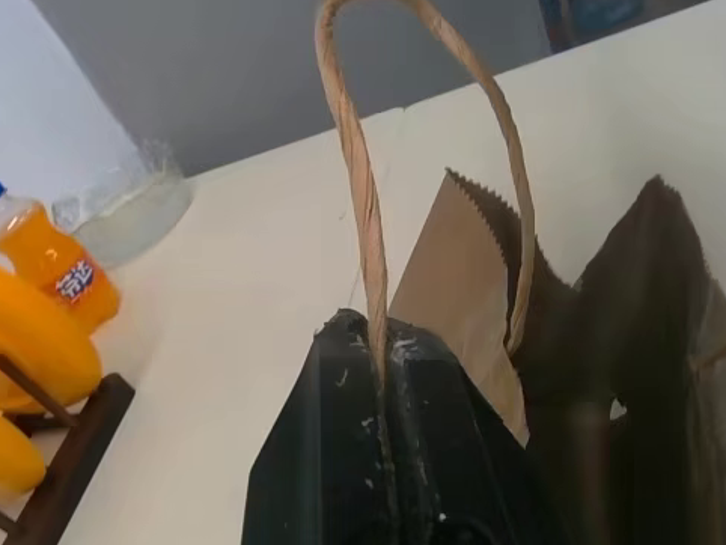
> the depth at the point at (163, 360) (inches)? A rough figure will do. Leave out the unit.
17
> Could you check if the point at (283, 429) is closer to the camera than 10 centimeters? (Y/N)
Y
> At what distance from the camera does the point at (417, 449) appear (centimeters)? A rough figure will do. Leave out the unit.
6
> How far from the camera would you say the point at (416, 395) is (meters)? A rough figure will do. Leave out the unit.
0.07
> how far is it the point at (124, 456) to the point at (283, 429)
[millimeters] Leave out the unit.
345
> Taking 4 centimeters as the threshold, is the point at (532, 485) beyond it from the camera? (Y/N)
Y
